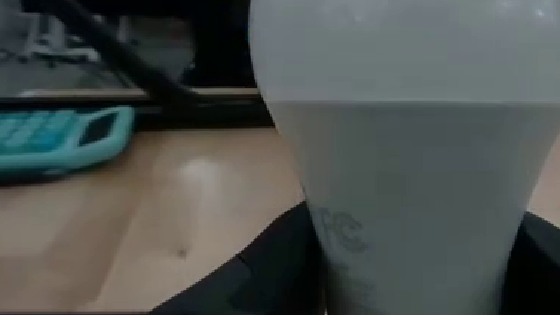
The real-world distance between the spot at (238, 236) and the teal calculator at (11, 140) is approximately 22.3 cm.
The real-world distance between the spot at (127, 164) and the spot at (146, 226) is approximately 11.5 cm.
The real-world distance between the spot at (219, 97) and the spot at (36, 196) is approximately 22.4 cm.
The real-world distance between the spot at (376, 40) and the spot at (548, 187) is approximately 38.4 cm.
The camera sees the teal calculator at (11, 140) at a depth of 42.5 cm.
